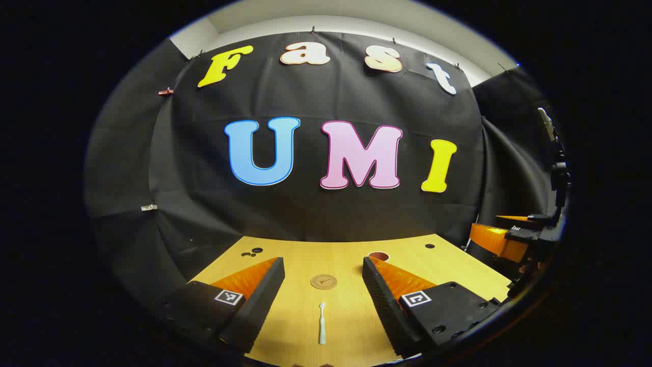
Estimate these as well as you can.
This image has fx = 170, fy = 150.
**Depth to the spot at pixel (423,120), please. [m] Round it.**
0.61 m

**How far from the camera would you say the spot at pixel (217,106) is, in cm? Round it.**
56 cm

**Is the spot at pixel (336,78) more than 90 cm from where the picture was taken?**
no

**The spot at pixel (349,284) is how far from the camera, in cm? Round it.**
45 cm

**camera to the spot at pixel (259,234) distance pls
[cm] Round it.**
73 cm

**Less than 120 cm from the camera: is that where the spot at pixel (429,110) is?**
yes

